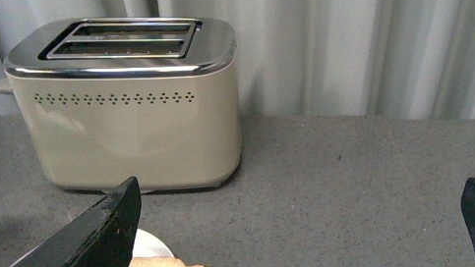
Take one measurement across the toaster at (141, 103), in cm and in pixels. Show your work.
Actual size ~ 23.7 cm
Opposite edges: (21, 110), (237, 99)
Size in the image = sqrt((237 - 21)**2 + (110 - 99)**2) = 216 px
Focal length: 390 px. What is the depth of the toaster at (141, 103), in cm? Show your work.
Depth = focal length * actual size / size in the image = 390 * 23.7 / 216 = 42.8 cm
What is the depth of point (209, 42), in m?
0.451
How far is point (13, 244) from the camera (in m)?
0.431
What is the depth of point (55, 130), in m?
0.433
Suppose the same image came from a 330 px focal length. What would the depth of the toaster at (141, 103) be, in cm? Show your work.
Depth = focal length * actual size / size in the image = 330 * 23.7 / 216 = 36.2 cm
